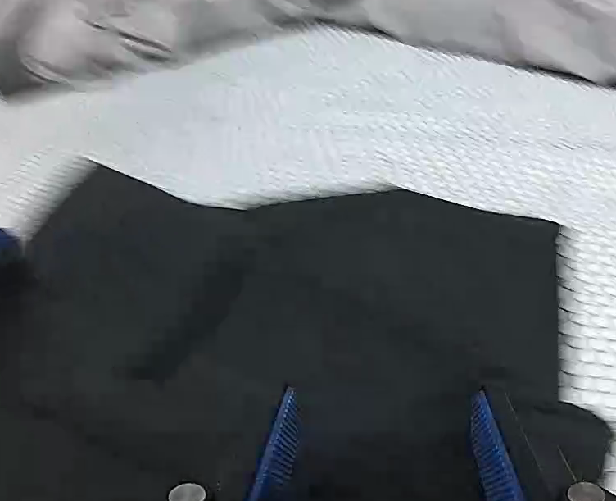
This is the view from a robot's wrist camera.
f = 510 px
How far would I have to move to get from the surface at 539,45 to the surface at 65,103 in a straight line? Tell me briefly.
It's about 0.528 m.
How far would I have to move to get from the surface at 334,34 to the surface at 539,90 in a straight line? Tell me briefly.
It's about 0.251 m.
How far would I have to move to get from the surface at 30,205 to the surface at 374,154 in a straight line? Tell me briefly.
It's about 0.288 m.
